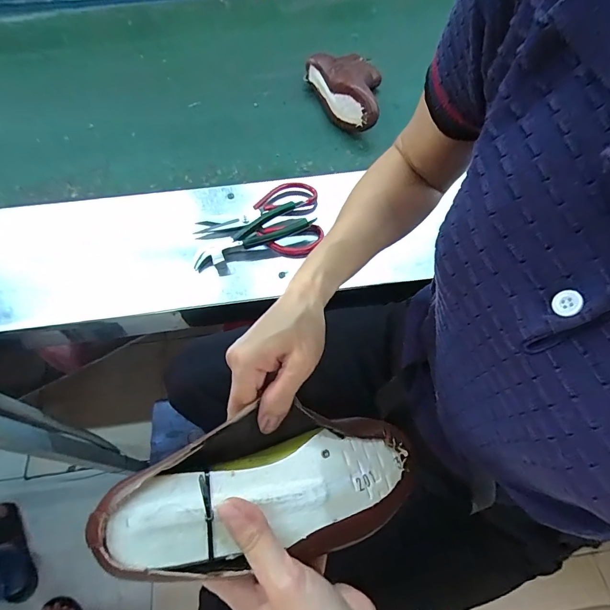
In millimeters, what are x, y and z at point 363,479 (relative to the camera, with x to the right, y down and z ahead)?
(44, 132, 279)

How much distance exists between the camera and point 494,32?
0.201 meters

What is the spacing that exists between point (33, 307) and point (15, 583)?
0.926 m

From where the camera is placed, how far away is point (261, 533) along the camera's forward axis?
226mm

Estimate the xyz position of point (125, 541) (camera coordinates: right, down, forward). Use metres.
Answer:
(-0.106, 0.140, 0.218)

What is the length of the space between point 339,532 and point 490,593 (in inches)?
10.88

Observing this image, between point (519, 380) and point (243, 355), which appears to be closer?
point (519, 380)

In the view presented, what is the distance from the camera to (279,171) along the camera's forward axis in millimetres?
686

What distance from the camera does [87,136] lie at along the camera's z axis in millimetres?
748

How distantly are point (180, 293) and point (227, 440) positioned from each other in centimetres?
30.7

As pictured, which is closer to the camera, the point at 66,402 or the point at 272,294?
the point at 272,294

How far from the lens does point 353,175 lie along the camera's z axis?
646 mm

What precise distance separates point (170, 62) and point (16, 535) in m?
1.300

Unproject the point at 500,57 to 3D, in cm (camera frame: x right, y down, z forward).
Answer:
(10.6, -13.5, 20.0)

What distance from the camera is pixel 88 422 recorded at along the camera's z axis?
4.010ft

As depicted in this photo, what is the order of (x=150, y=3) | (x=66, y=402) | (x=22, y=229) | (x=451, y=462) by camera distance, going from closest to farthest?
(x=451, y=462)
(x=22, y=229)
(x=150, y=3)
(x=66, y=402)

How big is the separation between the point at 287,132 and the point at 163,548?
0.723 m

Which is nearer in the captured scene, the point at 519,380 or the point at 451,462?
the point at 519,380

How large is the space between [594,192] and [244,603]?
29.5 centimetres

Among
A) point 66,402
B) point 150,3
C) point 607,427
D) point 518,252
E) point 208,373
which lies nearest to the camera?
point 607,427

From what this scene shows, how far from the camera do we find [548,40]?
17.0 cm

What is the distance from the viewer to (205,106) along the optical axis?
771mm

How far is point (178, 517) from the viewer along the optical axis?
0.759ft
